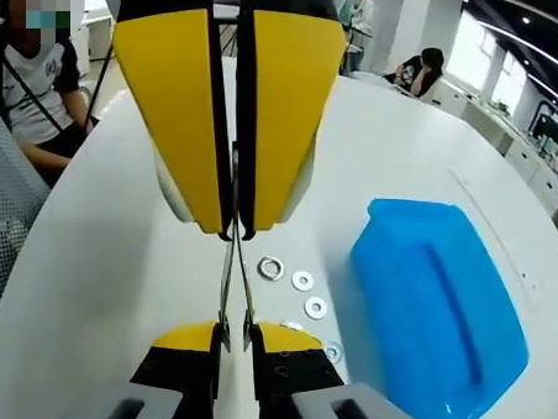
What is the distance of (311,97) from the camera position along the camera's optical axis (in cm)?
4.9

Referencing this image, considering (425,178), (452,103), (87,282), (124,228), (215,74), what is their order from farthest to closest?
(452,103) → (425,178) → (124,228) → (87,282) → (215,74)

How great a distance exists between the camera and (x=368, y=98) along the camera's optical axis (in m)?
0.583

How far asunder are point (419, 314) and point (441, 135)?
59.7cm

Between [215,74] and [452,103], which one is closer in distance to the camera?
[215,74]

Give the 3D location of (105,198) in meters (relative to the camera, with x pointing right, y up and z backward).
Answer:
(-0.149, 0.009, -0.190)

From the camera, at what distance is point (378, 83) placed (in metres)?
1.895

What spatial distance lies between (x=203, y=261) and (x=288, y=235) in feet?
0.235

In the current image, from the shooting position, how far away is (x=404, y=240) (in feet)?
0.716

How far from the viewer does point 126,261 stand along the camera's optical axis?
157 millimetres

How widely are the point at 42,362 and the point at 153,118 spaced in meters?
0.165

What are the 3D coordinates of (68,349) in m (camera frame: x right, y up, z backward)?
(-0.121, -0.086, -0.100)

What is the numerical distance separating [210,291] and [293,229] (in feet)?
0.287

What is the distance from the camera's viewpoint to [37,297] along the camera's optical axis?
112mm

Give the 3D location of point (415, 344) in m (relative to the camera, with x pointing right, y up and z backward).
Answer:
(0.081, -0.076, -0.121)

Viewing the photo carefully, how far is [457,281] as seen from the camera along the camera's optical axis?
19.8cm

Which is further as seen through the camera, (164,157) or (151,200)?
(151,200)

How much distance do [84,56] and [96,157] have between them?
3526 mm

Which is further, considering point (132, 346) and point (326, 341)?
point (326, 341)

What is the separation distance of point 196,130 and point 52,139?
2.767ft

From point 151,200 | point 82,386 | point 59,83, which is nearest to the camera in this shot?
point 82,386

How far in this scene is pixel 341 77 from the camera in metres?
0.687

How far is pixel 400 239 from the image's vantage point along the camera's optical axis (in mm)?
216
